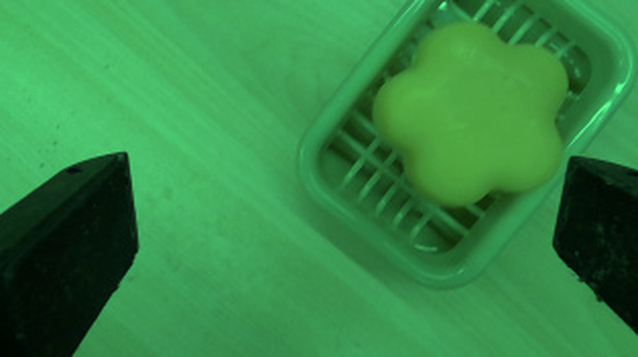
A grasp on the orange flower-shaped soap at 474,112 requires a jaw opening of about 6 cm.
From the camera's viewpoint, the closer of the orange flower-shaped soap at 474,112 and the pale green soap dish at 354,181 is the orange flower-shaped soap.
